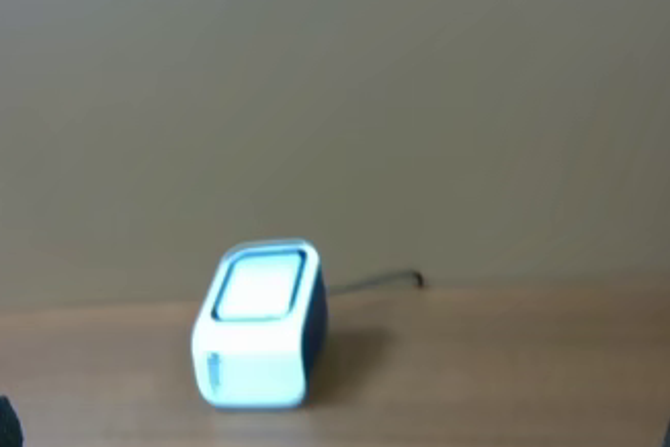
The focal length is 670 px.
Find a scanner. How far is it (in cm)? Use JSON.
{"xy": [259, 324], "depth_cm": 50.8}
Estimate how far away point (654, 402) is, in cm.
43.8
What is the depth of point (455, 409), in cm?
47.1
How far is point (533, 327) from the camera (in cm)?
55.8
